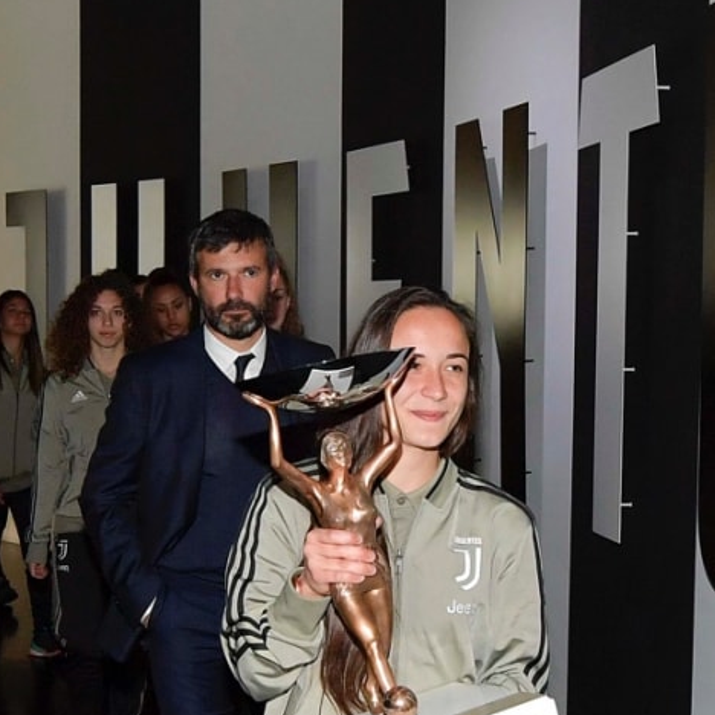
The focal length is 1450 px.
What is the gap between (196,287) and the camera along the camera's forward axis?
3.33 m

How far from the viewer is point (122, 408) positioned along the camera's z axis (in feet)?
10.5

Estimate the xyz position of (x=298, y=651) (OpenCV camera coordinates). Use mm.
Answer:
(-77, 389, 1931)

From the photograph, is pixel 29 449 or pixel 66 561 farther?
pixel 29 449

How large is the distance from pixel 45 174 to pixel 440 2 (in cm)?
430

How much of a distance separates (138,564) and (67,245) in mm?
6437

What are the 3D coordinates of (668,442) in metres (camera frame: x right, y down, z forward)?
(0.89, 0.24, 4.09)

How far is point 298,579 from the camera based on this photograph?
6.16 ft

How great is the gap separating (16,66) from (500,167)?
17.5 feet

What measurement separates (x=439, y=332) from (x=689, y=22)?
93.1 inches

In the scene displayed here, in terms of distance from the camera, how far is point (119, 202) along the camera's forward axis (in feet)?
28.6

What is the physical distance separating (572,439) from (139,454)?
2.09 metres

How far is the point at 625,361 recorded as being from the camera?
14.4 feet

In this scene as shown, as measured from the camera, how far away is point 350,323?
6785mm

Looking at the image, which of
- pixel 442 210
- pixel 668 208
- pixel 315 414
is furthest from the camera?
pixel 442 210

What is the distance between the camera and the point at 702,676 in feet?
12.6

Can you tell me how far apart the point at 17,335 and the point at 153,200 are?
160 centimetres

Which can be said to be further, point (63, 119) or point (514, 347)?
point (63, 119)

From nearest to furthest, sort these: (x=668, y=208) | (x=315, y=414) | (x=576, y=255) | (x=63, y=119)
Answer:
(x=315, y=414)
(x=668, y=208)
(x=576, y=255)
(x=63, y=119)

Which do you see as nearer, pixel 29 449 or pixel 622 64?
pixel 622 64

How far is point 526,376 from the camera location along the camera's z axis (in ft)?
17.3

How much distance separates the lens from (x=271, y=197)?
290 inches

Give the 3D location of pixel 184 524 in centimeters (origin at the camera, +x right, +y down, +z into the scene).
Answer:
(-37, 36, 315)
